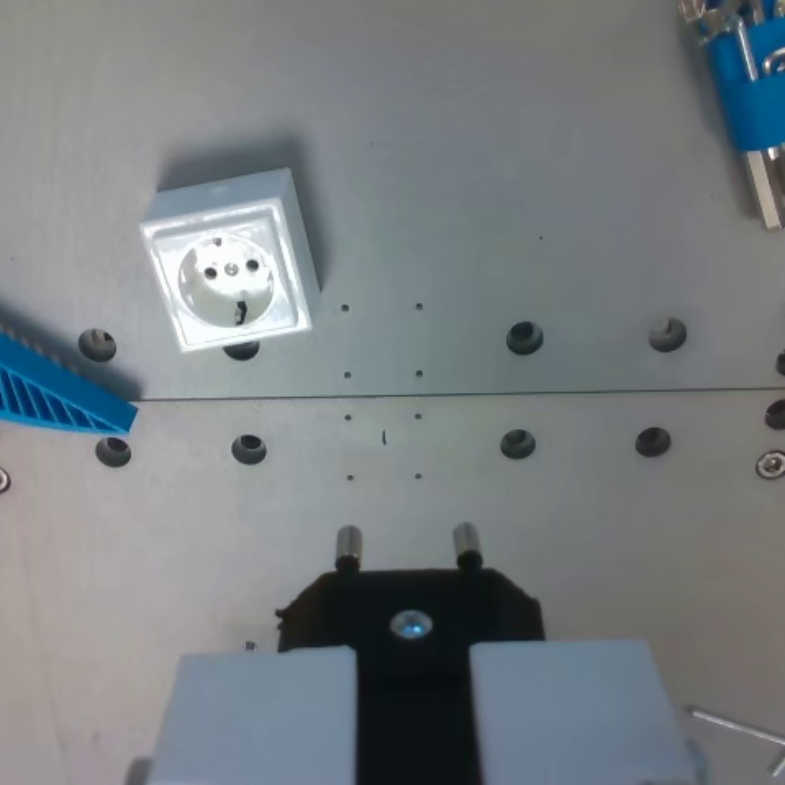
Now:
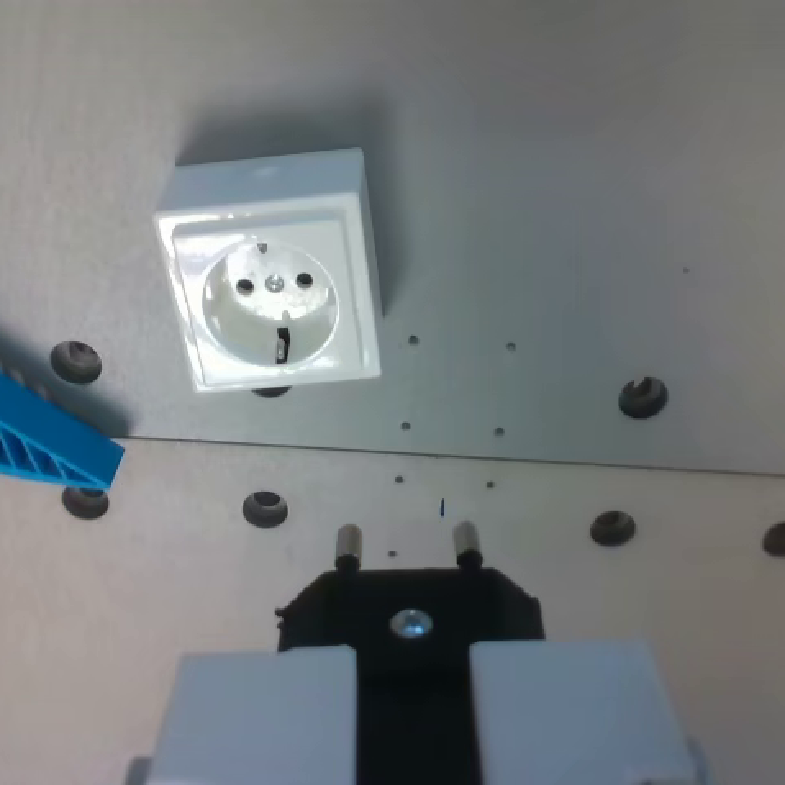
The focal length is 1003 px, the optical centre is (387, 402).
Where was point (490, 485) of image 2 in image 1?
[418, 417]
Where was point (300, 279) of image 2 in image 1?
[249, 264]
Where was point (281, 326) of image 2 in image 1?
[239, 300]
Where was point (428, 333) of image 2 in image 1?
[357, 301]
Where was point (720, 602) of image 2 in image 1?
[612, 498]
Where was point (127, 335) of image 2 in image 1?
[132, 321]
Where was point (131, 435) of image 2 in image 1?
[143, 398]
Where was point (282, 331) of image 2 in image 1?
[240, 303]
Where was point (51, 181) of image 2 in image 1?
[69, 210]
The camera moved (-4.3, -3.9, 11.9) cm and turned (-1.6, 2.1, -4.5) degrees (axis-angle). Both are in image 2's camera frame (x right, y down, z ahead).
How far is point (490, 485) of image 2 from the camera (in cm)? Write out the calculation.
Same point in image 1: (418, 417)
Lens distortion: small
With the camera's turn undone = (418, 417) rotated by (1.6, -2.1, 4.5) degrees = (381, 390)
Parallax in x = 381 − 490 = -109 px
Pixels from centre = 381 − 387 = -6 px
Depth = (focal length × move right − pixels from centre × move ahead) / parallax = (1003 × (-4.3) − (-6) × 11.9) / (-109) = (-4312.9 − (-71.4)) / (-109) = -4241.5 / (-109) = 38.9 cm
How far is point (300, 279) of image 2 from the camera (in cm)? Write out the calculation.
Same point in image 1: (249, 264)
Lens distortion: small
With the camera's turn undone = (249, 264) rotated by (1.6, -2.1, 4.5) degrees = (223, 223)
Parallax in x = 223 − 300 = -77 px
Pixels from centre = 223 − 387 = -164 px
Depth = (focal length × move right − pixels from centre × move ahead) / parallax = (1003 × (-4.3) − (-164) × 11.9) / (-77) = (-4312.9 − (-1951.6)) / (-77) = -2361.3 / (-77) = 30.7 cm
